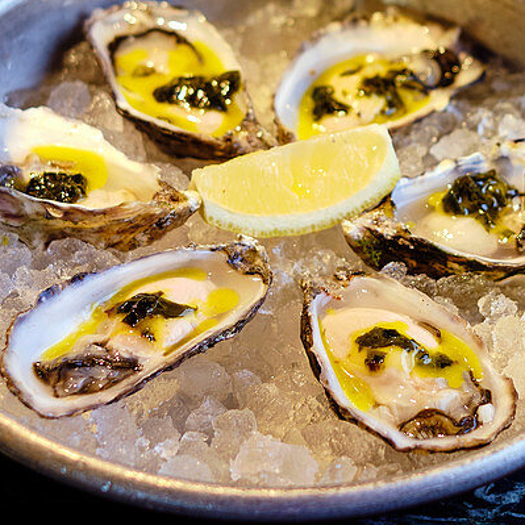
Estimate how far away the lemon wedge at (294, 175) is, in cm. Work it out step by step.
Edge pixels: (203, 213), (398, 161)
True size ≈ 7.0 cm
Size in pixels = √((398 − 203)² + (213 − 161)²) = 202 px
Focal length ≈ 1620 px
Distance from the camera = focal length × true size ÷ size in pixels = 1620 × 7.0 ÷ 202 = 56.1 cm
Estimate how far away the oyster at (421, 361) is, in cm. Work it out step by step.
Edge pixels: (303, 284), (514, 417)
True size ≈ 8.0 cm
Size in pixels = √((514 − 303)² + (417 − 284)²) = 249 px
Distance from the camera = focal length × true size ÷ size in pixels = 1620 × 8.0 ÷ 249 = 52.0 cm
